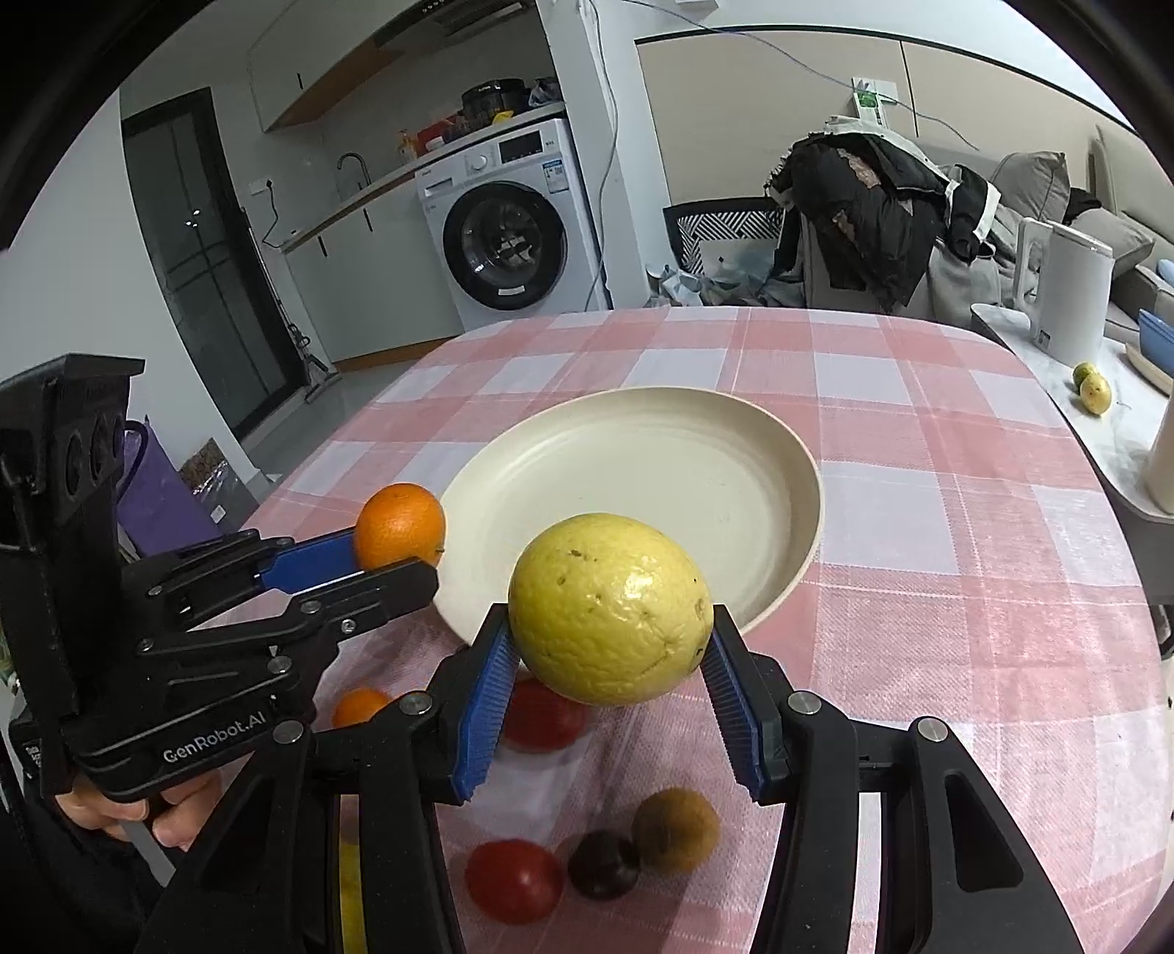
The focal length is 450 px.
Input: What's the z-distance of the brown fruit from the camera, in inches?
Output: It's roughly 4.1 inches from the lens.
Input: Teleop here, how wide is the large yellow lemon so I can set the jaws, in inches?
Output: I'd say 1.9 inches.
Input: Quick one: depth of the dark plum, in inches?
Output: Roughly 4.1 inches.
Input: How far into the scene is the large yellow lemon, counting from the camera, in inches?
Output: Somewhere near 3.6 inches.
